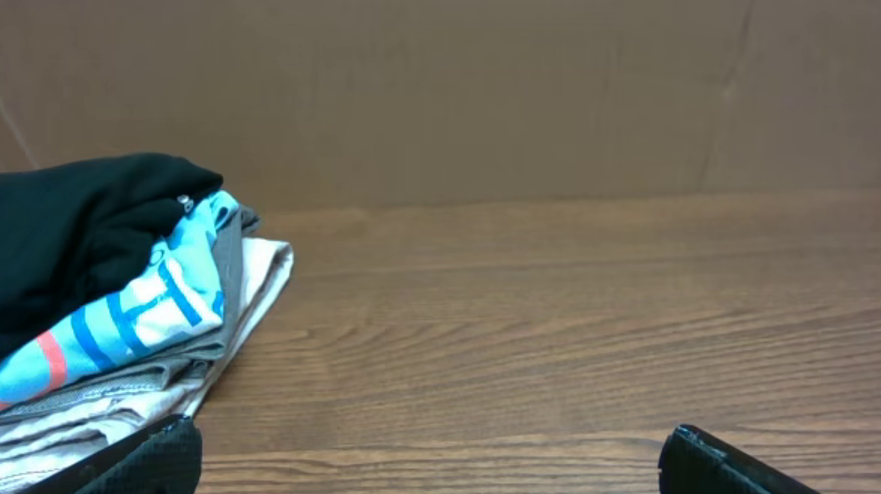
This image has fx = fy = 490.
Input: What is the fingertip distance to the black fabric at (x=59, y=226) in cm?
Output: Approximately 33.7cm
